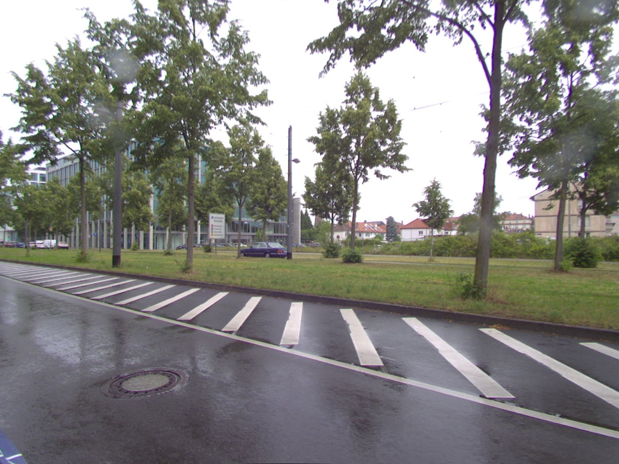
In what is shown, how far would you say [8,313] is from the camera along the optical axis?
7670 millimetres

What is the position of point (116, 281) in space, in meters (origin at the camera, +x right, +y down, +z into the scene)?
(-7.17, 1.79, 13.98)

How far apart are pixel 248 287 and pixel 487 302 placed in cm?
575

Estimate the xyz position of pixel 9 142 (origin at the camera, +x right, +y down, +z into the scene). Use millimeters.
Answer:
(-26742, -7784, 33040)

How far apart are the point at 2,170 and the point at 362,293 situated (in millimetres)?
35920

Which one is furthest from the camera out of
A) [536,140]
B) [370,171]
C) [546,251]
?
[546,251]

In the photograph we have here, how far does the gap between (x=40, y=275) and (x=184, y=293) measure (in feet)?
36.0

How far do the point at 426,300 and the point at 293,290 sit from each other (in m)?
3.16

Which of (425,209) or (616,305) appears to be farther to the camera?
(425,209)

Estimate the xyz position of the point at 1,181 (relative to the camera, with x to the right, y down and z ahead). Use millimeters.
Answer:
(-25898, -4082, 31101)

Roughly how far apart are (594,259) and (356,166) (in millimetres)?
16121

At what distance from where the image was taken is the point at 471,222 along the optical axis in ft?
259

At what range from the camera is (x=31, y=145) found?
59.8ft

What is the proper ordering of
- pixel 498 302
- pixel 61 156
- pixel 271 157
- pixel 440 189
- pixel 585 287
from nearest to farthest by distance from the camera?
pixel 498 302 → pixel 585 287 → pixel 61 156 → pixel 271 157 → pixel 440 189

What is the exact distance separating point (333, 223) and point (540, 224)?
165ft

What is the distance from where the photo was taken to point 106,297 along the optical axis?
9839 millimetres

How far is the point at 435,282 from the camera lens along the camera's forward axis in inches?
481

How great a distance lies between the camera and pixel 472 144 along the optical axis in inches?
680

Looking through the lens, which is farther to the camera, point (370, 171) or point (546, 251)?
point (546, 251)

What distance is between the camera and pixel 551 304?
26.5 ft

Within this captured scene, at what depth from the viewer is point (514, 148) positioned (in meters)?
17.1

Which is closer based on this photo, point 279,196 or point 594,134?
point 594,134

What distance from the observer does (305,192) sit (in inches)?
1505
